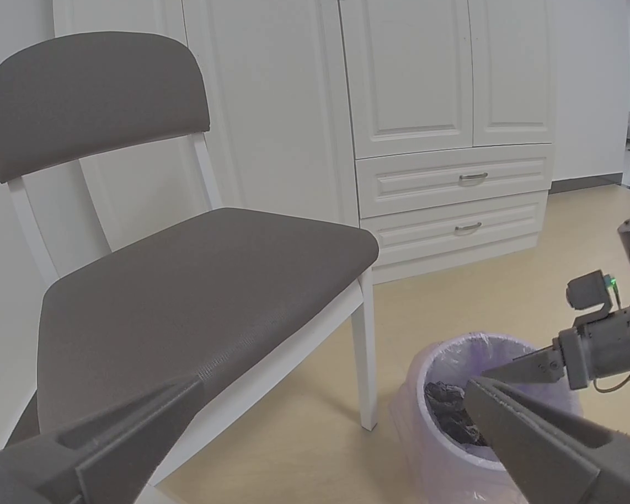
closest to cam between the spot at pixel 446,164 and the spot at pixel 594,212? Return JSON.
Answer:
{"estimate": "spot at pixel 446,164"}
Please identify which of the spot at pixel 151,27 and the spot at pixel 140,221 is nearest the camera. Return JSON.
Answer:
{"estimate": "spot at pixel 151,27"}
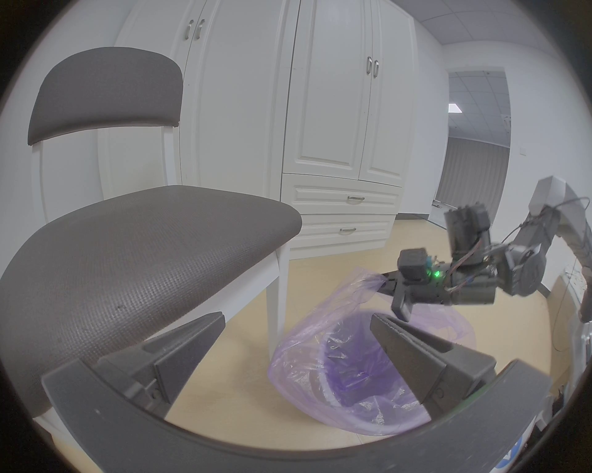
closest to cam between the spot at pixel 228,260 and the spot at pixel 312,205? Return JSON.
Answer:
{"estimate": "spot at pixel 228,260"}
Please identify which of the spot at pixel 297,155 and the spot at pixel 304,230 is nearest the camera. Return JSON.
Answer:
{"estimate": "spot at pixel 297,155"}
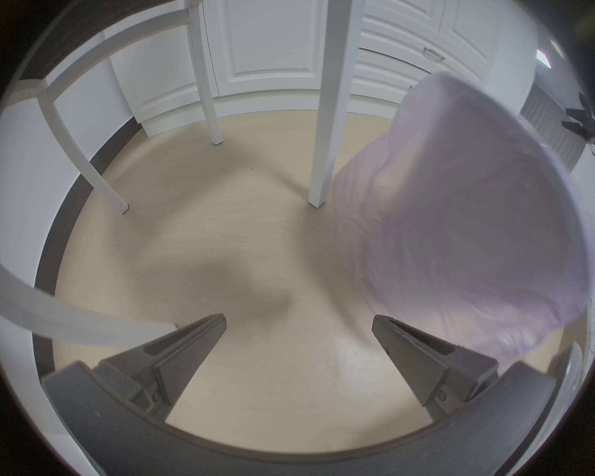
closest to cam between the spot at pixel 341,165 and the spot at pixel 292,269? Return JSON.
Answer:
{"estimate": "spot at pixel 292,269"}
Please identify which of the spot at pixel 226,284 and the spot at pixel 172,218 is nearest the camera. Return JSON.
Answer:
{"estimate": "spot at pixel 226,284"}
